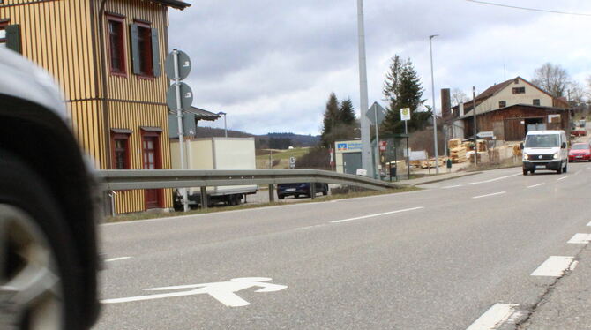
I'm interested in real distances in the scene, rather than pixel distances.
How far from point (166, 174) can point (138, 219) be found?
179cm

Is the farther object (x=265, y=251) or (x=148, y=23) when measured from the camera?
(x=148, y=23)

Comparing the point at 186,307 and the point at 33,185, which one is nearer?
the point at 33,185

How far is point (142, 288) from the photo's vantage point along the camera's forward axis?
5605 mm

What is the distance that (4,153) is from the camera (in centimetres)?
190

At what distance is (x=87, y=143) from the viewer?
77.2 ft

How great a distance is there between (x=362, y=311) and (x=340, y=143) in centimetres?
3923

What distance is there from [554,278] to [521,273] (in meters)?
0.29

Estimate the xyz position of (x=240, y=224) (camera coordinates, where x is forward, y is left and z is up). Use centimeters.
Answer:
(1144, 87, -94)

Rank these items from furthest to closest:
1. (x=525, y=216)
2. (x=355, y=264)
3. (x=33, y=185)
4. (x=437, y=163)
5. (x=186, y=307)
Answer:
(x=437, y=163) > (x=525, y=216) > (x=355, y=264) > (x=186, y=307) > (x=33, y=185)

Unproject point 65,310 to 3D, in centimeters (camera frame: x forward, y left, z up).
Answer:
(197, 63, -39)

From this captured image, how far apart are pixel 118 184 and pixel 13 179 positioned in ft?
39.4

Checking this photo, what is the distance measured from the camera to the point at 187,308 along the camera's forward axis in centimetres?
480

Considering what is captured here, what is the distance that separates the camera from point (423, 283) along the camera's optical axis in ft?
18.9

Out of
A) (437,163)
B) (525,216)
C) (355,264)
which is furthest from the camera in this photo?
(437,163)

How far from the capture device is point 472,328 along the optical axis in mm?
4285

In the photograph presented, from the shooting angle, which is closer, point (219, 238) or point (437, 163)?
point (219, 238)

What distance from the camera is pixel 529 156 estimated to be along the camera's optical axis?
38250 millimetres

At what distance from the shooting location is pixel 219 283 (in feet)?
19.0

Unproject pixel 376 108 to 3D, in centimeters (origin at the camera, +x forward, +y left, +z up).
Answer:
(2539, -283, 199)

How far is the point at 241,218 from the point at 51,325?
35.9 ft

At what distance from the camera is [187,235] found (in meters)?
9.89

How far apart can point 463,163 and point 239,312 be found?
74.4 metres
